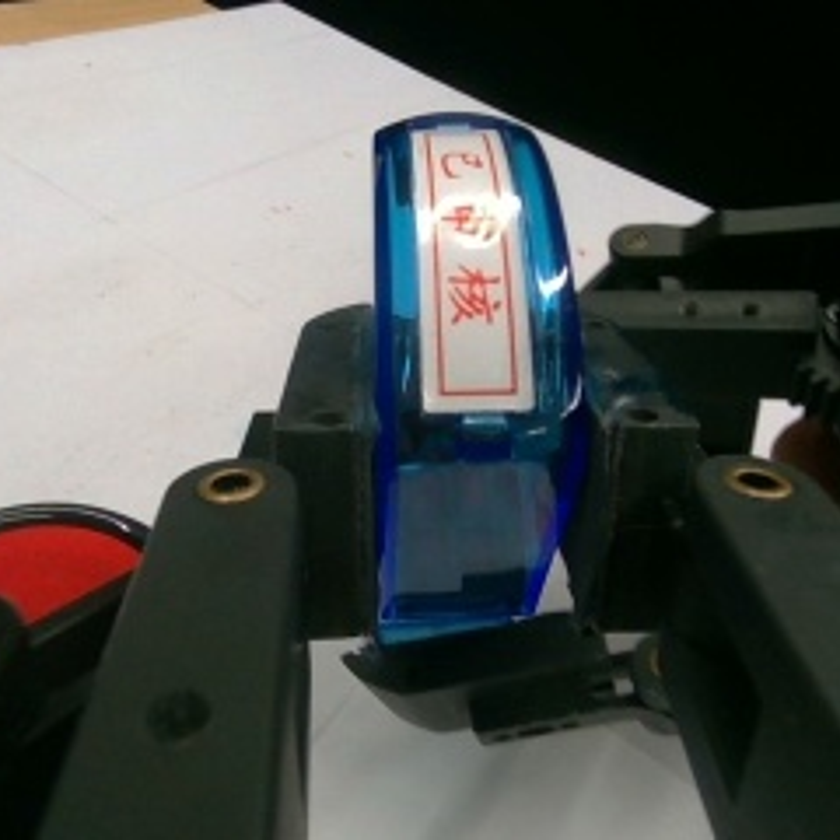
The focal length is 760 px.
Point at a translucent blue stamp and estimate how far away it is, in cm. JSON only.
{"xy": [481, 432], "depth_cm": 8.8}
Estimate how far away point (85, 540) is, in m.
0.171
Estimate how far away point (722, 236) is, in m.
0.144
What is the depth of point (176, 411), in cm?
22.5
